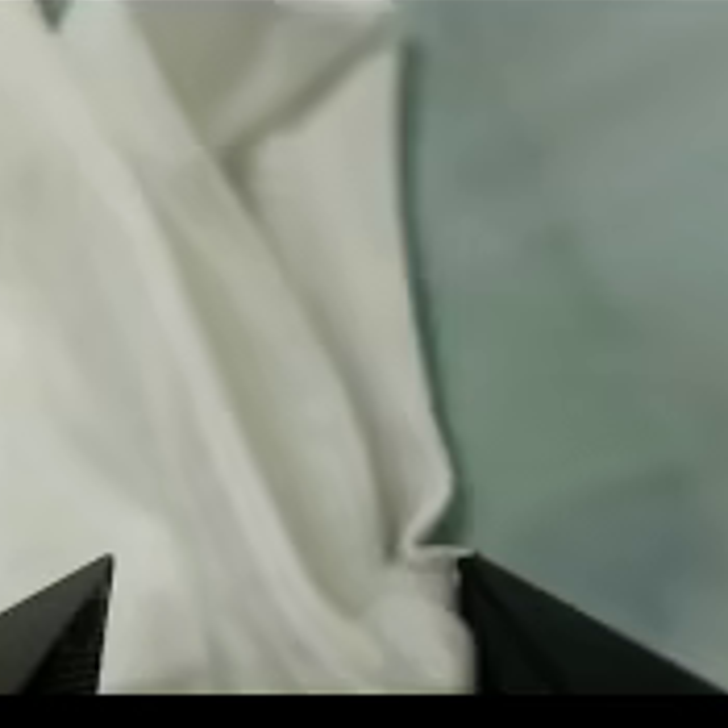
estimated 3D distance, the spot at [189, 110] to the spot at [380, 438] = 0.069 m
distance from camera to the spot at [472, 393] = 0.160 m
distance from camera to the spot at [451, 201] = 0.154 m
